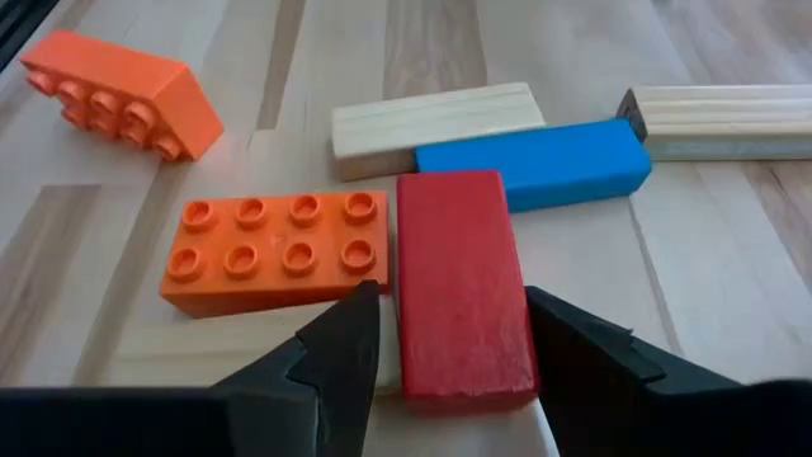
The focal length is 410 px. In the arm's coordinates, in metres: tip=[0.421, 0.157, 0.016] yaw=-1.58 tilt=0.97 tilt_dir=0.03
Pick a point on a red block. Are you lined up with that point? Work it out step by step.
Red block: at (463, 286)
Where the gripper would land if lowered straight down: (451, 301)
Offset right in the image ≈ 0.002 m
Offset up in the image ≈ -0.002 m
Image right, in the arm's axes = (cos(yaw), sin(yaw)) = (cos(-1.58), sin(-1.58)) = (-0.009, -1.000)
Image up, in the arm's axes = (-sin(yaw), cos(yaw)) = (1.000, -0.009)
Move = offset right · image right + offset up · image up = 0.002 · (-0.009, -1.000) + (-0.002) · (1.000, -0.009) = (-0.002, -0.002) m
New position = tip + move = (0.421, 0.157) + (-0.002, -0.002) = (0.419, 0.155) m
Distance to move = √((-0.002)² + (-0.002)²) = 0.003 m
Lined up (within 0.02 m)? 0.003 < 0.02, so yes
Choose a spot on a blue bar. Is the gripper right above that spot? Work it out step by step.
Blue bar: at (533, 161)
Where the gripper would land if lowered straight down: (451, 301)
Offset right in the image ≈ 0.030 m
Offset up in the image ≈ 0.049 m
Image right, in the arm's axes = (cos(yaw), sin(yaw)) = (cos(-1.58), sin(-1.58)) = (-0.009, -1.000)
Image up, in the arm's axes = (-sin(yaw), cos(yaw)) = (1.000, -0.009)
Move = offset right · image right + offset up · image up = 0.030 · (-0.009, -1.000) + 0.049 · (1.000, -0.009) = (0.049, -0.030) m
New position = tip + move = (0.421, 0.157) + (0.049, -0.030) = (0.470, 0.127) m
Distance to move = √(0.049² + (-0.030)²) = 0.057 m
Lined up (within 0.02 m)? 0.057 ≥ 0.02, so no
